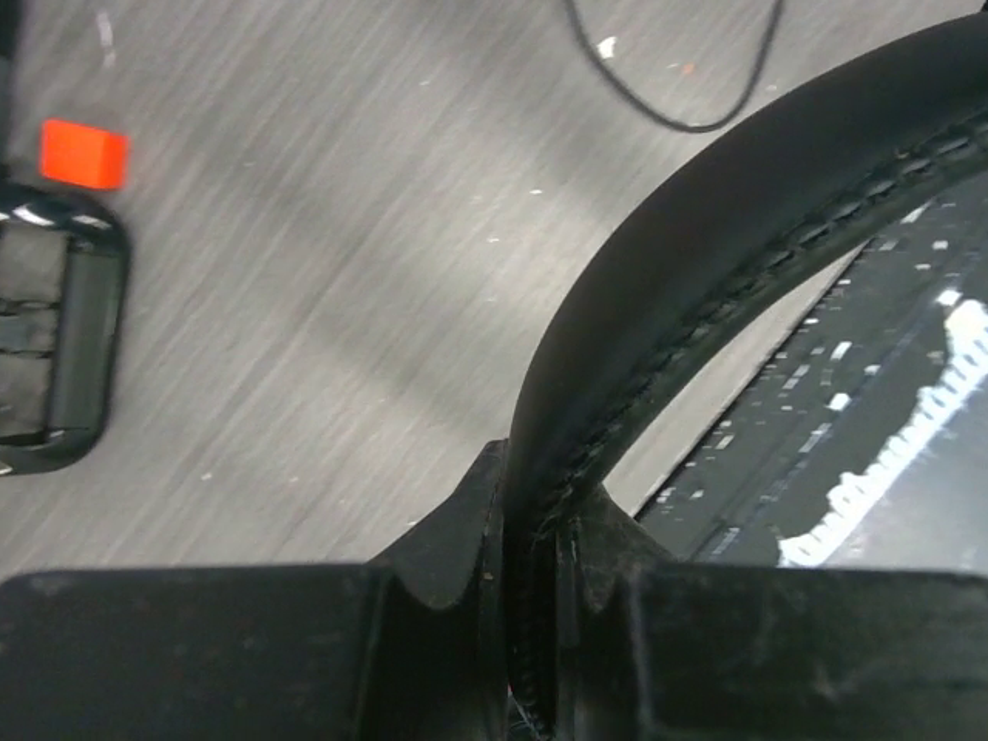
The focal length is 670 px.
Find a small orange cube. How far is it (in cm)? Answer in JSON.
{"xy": [85, 153], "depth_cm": 29.7}
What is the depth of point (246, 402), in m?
0.361
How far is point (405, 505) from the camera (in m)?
0.393
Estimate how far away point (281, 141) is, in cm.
33.3
